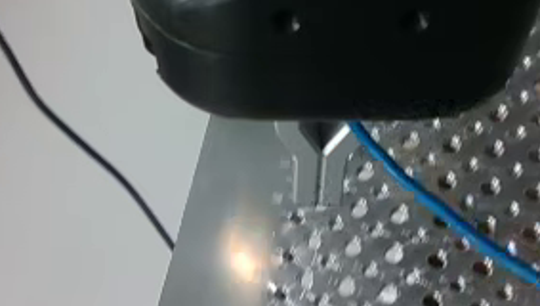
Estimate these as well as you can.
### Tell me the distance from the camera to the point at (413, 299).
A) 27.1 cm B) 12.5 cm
A

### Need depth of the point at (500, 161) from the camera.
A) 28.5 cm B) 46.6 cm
A

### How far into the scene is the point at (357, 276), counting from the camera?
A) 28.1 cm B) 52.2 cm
A

